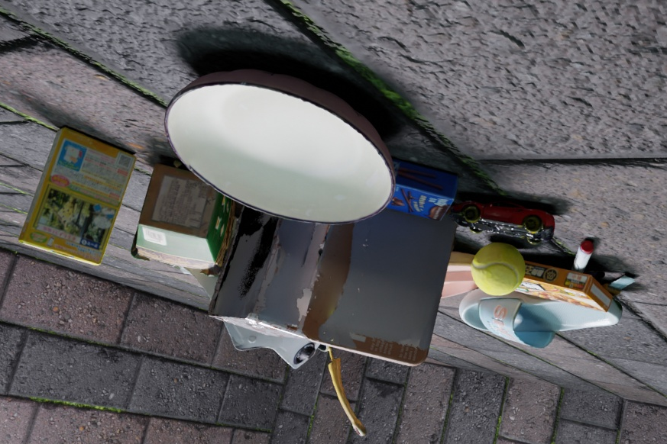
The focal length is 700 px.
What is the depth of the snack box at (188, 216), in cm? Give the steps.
Opposite edges: (180, 165), (156, 261)
Physical span ~ 12.1 cm
Span in the image = sqrt((180 - 156)**2 + (261 - 165)**2) = 99 px
Distance = focal length * physical span / span in the image = 700 * 12.1 / 99 = 85.6 cm
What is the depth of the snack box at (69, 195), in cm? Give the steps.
Opposite edges: (98, 138), (58, 255)
Physical span ~ 14.4 cm
Span in the image = sqrt((98 - 58)**2 + (255 - 138)**2) = 124 px
Distance = focal length * physical span / span in the image = 700 * 14.4 / 124 = 81.3 cm
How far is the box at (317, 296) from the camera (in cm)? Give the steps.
Opposite edges: (229, 249), (440, 296)
Physical span ~ 23.3 cm
Span in the image = sqrt((440 - 229)**2 + (296 - 249)**2) = 216 px
Distance = focal length * physical span / span in the image = 700 * 23.3 / 216 = 75.5 cm
